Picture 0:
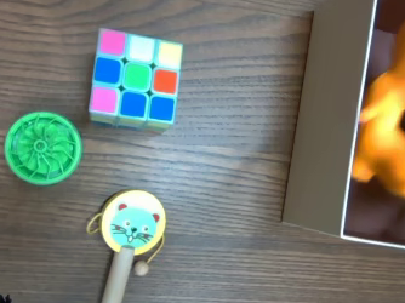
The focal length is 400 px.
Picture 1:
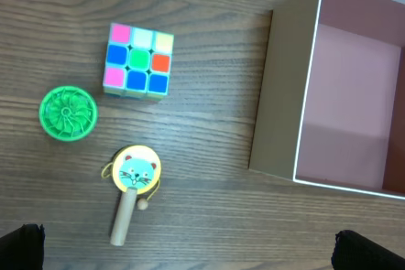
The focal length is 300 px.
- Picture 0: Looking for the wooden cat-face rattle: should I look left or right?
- Left.
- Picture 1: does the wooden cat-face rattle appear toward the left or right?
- Left.
